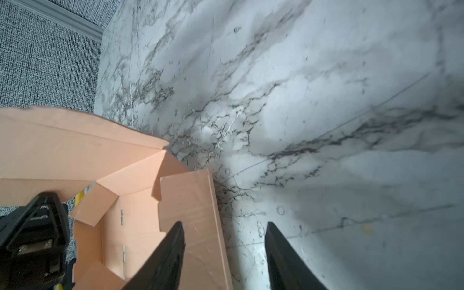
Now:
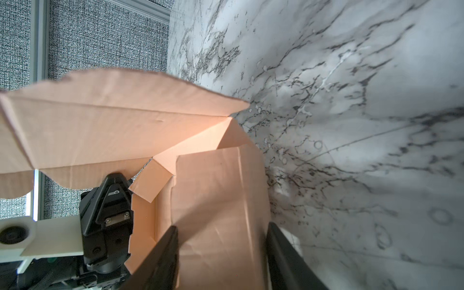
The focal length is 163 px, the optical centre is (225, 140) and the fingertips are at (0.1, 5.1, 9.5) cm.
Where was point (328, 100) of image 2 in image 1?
[232, 140]
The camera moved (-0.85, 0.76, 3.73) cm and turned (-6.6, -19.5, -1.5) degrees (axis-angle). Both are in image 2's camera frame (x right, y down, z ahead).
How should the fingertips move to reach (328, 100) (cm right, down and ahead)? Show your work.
Same point in image 1: (232, 140)
Lens distortion: small
Corrected for the turn = (232, 140) rotated by (6.6, 19.5, 1.5) degrees = (291, 121)
Shift in x = 291 − 328 = -37 px
Pixels from centre = 291 − 225 = 66 px
Depth = (focal length × move right − pixels from centre × move ahead) / shift = (163 × (-0.85) − 66 × 3.73) / (-37) = (-138.55 − 246.18) / (-37) = -384.73 / (-37) = 10.4 cm
Right of the camera ≈ 6.6 cm
Down from the camera ≈ -2.4 cm
Offset = (right, down, depth) − fingertips = (6.6, -2.4, 10.4) − (0.1, 5.1, 9.5) = (6.5, -7.5, 0.9) cm
Is that point where the fingertips would close? no
